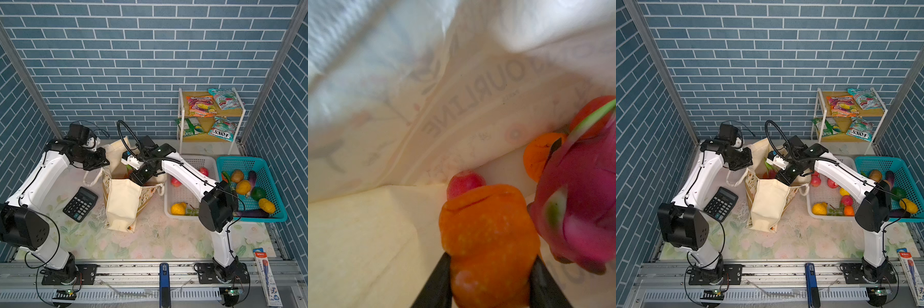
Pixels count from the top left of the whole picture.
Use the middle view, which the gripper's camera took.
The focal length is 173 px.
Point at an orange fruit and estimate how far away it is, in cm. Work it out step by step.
Position in the image: (487, 226)
Opposite edges: (451, 257), (539, 238)
Apparent size = √((539 − 451)² + (257 − 238)²) = 90 px
Physical size ≈ 4.3 cm
Distance from the camera = focal length × physical size ÷ apparent size = 173 × 4.3 ÷ 90 = 8.3 cm
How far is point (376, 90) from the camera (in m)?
0.074
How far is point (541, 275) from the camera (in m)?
0.075
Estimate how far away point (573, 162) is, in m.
0.116
